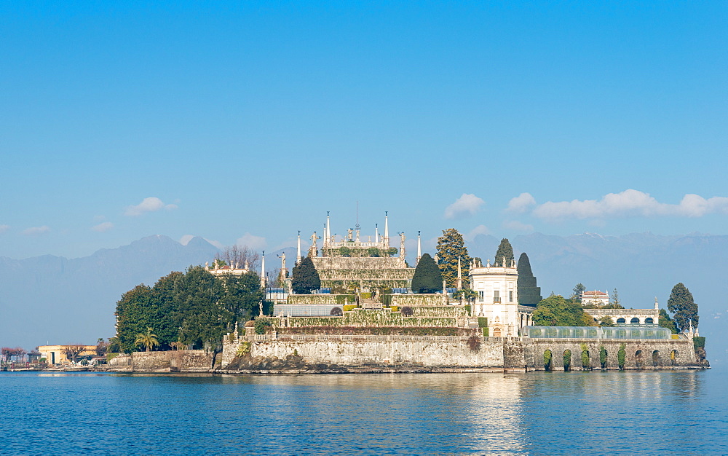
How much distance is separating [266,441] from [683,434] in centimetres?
3054

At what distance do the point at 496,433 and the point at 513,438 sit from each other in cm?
255

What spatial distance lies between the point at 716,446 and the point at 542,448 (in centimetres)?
1216

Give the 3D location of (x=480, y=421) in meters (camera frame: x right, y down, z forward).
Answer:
(9.26, 15.42, 76.69)

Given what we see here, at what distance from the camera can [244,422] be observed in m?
75.8

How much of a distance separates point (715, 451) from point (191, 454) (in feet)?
114

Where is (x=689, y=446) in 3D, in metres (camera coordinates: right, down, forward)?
(22.28, 14.94, 65.88)

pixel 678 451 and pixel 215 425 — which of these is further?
pixel 215 425

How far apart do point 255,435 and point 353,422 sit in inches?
341

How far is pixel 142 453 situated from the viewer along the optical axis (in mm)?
63156

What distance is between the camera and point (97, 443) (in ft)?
220

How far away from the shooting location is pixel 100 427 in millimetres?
75000

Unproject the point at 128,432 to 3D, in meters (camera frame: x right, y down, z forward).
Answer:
(-17.73, 15.37, 72.38)

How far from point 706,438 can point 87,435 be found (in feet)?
148

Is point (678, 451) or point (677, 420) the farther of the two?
point (677, 420)

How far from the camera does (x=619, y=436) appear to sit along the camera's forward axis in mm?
69562

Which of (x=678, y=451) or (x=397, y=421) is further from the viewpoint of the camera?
(x=397, y=421)

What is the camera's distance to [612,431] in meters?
71.9

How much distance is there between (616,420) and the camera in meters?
77.6

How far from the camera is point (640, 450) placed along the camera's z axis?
6362cm

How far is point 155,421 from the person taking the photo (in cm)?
7812
